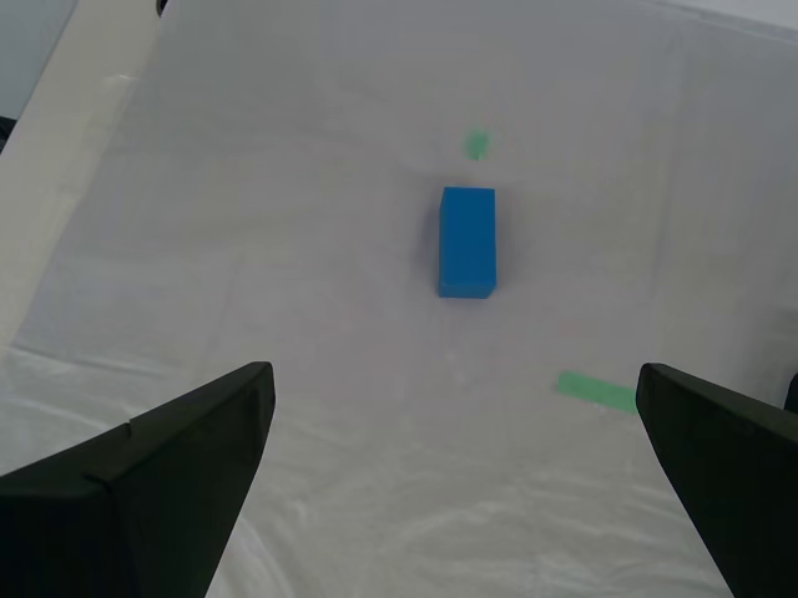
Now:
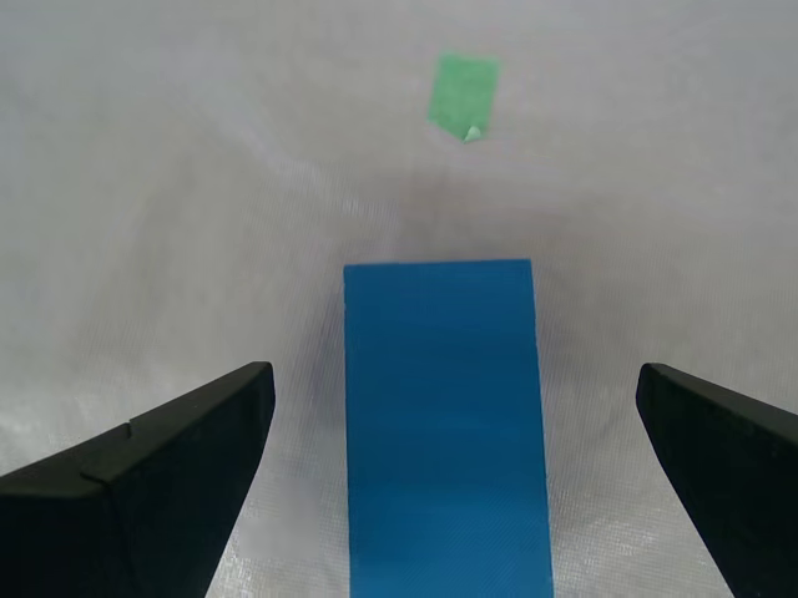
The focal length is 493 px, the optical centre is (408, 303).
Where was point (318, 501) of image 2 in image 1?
[421, 270]
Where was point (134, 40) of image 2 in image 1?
[360, 116]
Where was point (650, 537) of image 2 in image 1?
[526, 286]
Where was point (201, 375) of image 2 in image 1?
[382, 229]
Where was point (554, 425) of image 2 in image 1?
[498, 251]
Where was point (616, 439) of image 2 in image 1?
[518, 256]
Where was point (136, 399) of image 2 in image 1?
[360, 235]
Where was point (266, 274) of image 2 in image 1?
[406, 198]
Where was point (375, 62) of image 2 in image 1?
[446, 132]
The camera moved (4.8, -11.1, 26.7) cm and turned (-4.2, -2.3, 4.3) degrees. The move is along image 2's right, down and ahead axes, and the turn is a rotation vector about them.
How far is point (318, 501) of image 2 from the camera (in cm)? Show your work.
Match in image 1: (421, 270)
Lens distortion: small
Corrected for the turn = (421, 270) rotated by (4.2, 2.3, -4.3) degrees = (437, 232)
Disparity in y = 232 - 501 = -269 px
Pixels from centre = 232 - 303 = -71 px
Depth = (focal length * move down - pixels from centre * move ahead) / disparity = (493 * (-11.1) - (-71) * 26.7) / (-269) = (-5472.3 - (-1895.7)) / (-269) = -3576.6 / (-269) = 13.3 cm
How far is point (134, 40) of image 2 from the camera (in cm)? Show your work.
Match in image 1: (360, 116)
Lens distortion: small
Corrected for the turn = (360, 116) rotated by (4.2, 2.3, -4.3) degrees = (363, 78)
Disparity in x = 363 - 134 = 229 px
Pixels from centre = 363 - 408 = -45 px
Depth = (focal length * move right - pixels from centre * move ahead) / disparity = (493 * 4.8 - (-45) * 26.7) / 229 = (2366.4 - (-1201.5)) / 229 = 3567.9 / 229 = 15.6 cm
